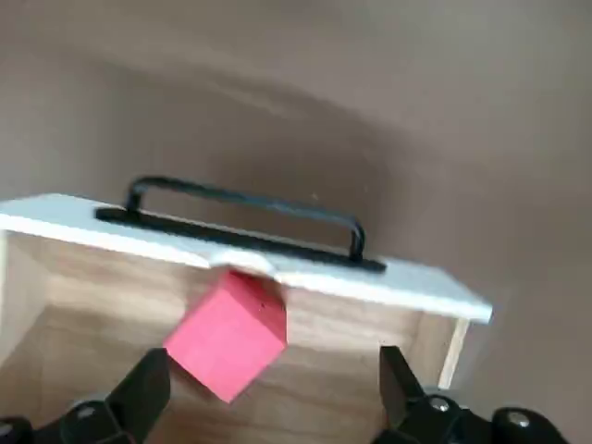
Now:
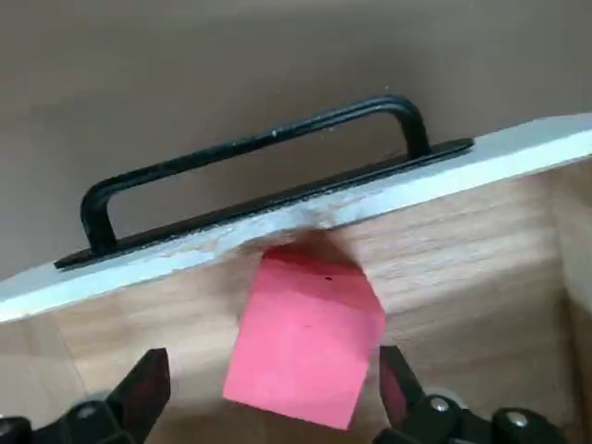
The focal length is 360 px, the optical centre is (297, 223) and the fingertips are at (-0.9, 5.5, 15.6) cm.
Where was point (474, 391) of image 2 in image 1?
[317, 421]
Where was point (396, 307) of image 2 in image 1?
[295, 343]
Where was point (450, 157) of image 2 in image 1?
[371, 272]
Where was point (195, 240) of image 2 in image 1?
[199, 248]
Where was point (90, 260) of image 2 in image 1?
[118, 221]
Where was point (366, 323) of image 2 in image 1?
[272, 344]
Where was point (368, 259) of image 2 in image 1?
[292, 304]
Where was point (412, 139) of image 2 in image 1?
[353, 251]
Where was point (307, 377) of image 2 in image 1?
[223, 362]
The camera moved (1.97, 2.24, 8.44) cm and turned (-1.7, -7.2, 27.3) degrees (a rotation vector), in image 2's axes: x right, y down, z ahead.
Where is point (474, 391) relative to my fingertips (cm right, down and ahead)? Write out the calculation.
In image 1: (317, 421)
Lens distortion: small
With the camera's turn undone = (317, 421) rotated by (1.7, 7.2, -27.3) degrees = (449, 371)
Disparity in x = 449 - 474 = -25 px
Pixels from centre = 449 - 297 = 152 px
Depth = (focal length × move right - pixels from centre × move ahead) / disparity = (360 × 1.97 - 152 × 8.44) / (-25) = (709.2 - 1282.88) / (-25) = -573.68 / (-25) = 22.9 cm
Right of the camera ≈ 11.3 cm
Down from the camera ≈ 10.8 cm
From the fingertips = (right, down, depth) - fingertips = (11.3, 10.8, 22.9) - (-0.9, 5.5, 15.6) = (12.2, 5.3, 7.3) cm
Would closing now pinch that exact spot? no
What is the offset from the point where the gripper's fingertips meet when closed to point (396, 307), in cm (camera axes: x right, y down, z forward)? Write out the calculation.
In image 1: (295, 343)
Lens distortion: small
With the camera's turn undone = (295, 343) rotated by (1.7, 7.2, -27.3) degrees = (392, 310)
Disparity in x = 392 - 396 = -4 px, too small to triangulate
Depth by eye ≈ 21.3 cm
Right of the camera = (x - centre x) × depth / focal length = (396 - 297) × 21.3 / 360 = 5.9 cm
Down from the camera = (y - centre y) × depth / focal length = (307 - 223) × 21.3 / 360 = 5.0 cm
From the fingertips = (right, down, depth) - fingertips = (5.9, 5.0, 21.3) - (-0.9, 5.5, 15.6) = (6.8, -0.5, 5.7) cm
Would closing now pinch that exact spot? no
